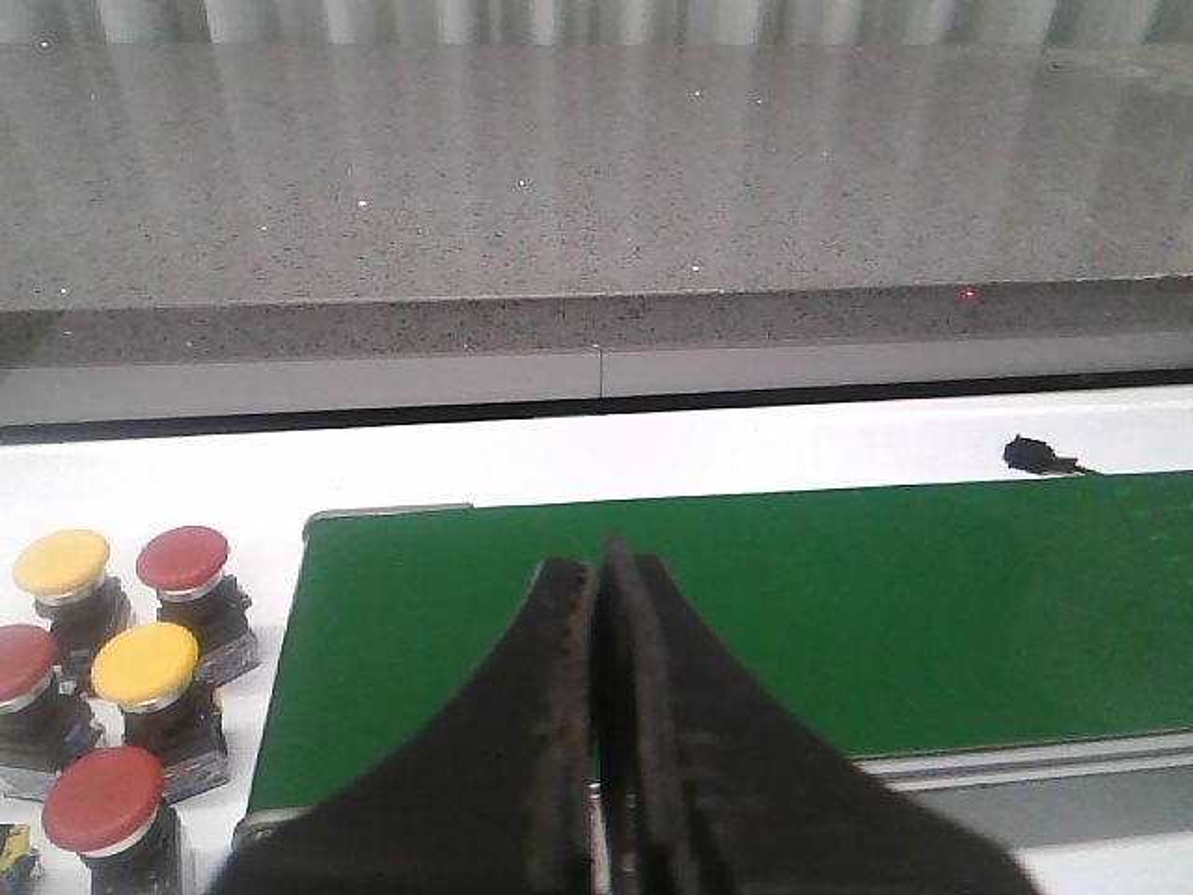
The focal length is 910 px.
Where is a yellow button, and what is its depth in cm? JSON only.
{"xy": [60, 564], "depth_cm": 40.4}
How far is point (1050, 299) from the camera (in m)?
0.608
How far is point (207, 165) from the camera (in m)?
0.735
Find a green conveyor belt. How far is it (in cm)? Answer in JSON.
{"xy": [992, 614], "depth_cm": 39.6}
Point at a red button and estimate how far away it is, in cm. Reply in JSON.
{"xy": [183, 558], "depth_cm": 40.9}
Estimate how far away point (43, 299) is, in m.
0.554
